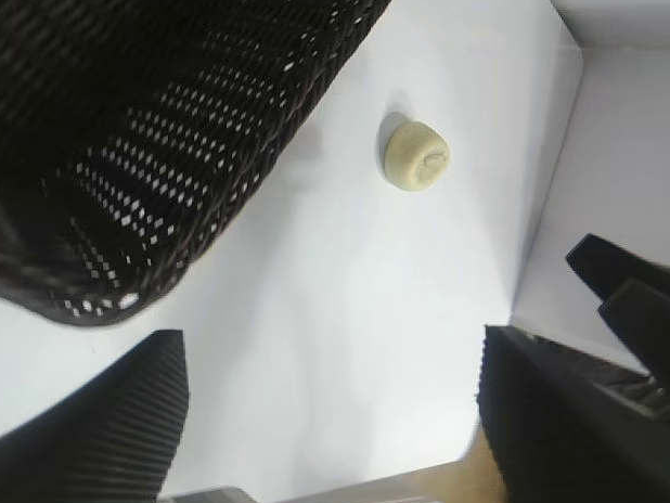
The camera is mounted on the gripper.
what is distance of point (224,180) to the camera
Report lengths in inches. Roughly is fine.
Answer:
10
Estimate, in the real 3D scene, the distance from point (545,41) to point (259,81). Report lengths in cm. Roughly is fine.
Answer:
57
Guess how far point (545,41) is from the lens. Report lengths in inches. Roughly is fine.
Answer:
28
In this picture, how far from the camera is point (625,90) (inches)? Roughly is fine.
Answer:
32
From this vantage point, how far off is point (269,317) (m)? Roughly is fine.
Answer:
0.46
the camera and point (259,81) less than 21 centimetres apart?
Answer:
no
